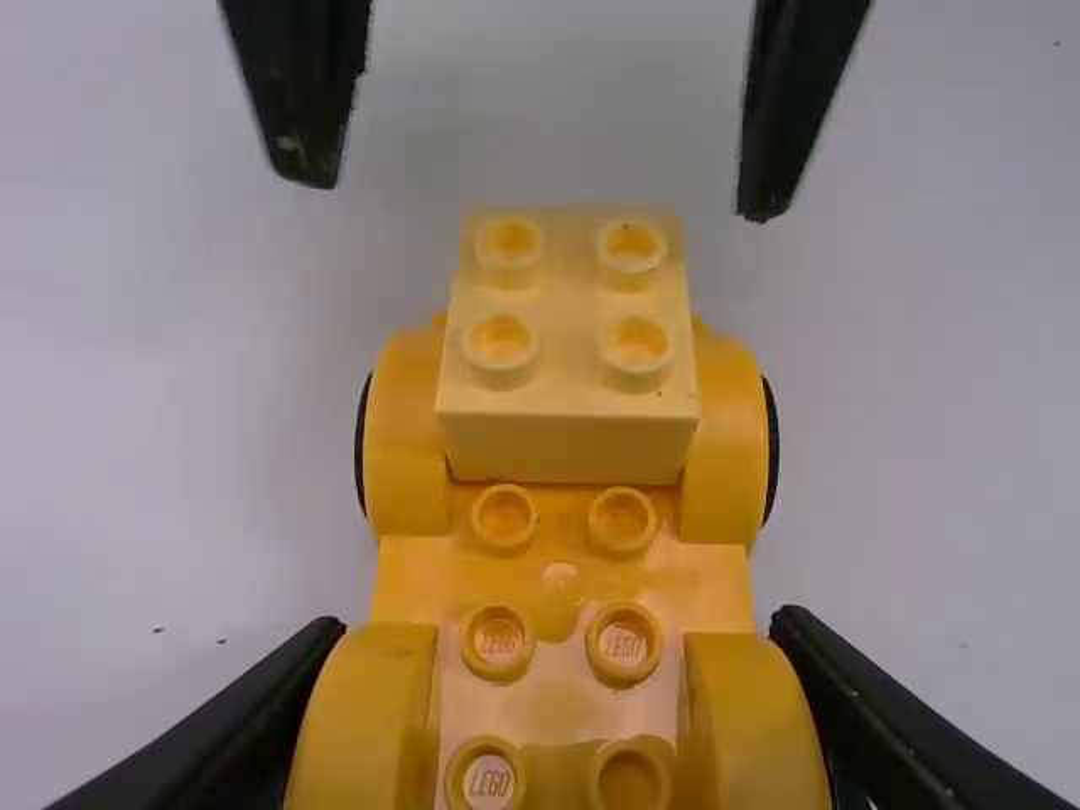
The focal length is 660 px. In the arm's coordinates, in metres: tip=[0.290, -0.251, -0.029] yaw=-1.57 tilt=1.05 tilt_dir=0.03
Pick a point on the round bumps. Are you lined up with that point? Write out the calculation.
Round bumps: pixel (625, 645)
Spot straight below the gripper: (557, 650)
Gap right in the image ≈ 0.009 m
Gap up in the image ≈ -0.002 m
Image right, in the arm's axes = (cos(yaw), sin(yaw)) = (cos(-1.57), sin(-1.57)) = (0.001, -1.000)
Image up, in the arm's axes = (-sin(yaw), cos(yaw)) = (1.000, 0.001)
Move = gap right × image right + gap up × image up = 0.009 × (0.001, -1.000) + (-0.002) × (1.000, 0.001) = (-0.002, -0.009) m
New position = tip + move = (0.290, -0.251) + (-0.002, -0.009) = (0.288, -0.260) m
Distance to move = √((-0.002)² + (-0.009)²) = 0.009 m
Lined up (within 0.02 m)? 0.009 < 0.02, so yes
